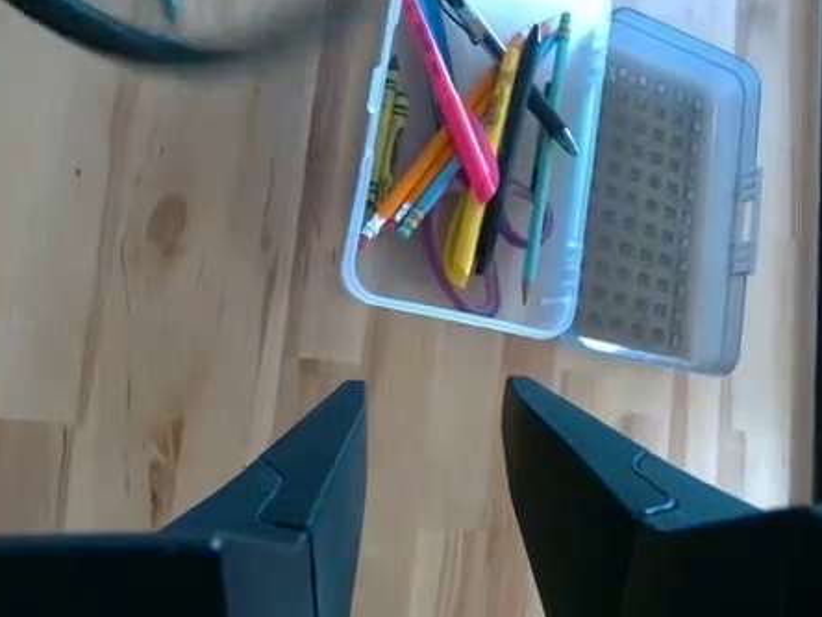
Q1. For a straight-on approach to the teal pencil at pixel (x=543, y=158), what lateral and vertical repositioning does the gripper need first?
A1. 9.3 centimetres right, 0.9 centimetres up

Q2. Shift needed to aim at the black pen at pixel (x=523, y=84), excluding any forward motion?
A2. 7.7 centimetres right, 5.1 centimetres up

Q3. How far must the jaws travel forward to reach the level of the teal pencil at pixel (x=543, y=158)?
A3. about 27.3 centimetres

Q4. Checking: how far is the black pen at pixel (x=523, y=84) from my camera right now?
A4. about 34.8 centimetres

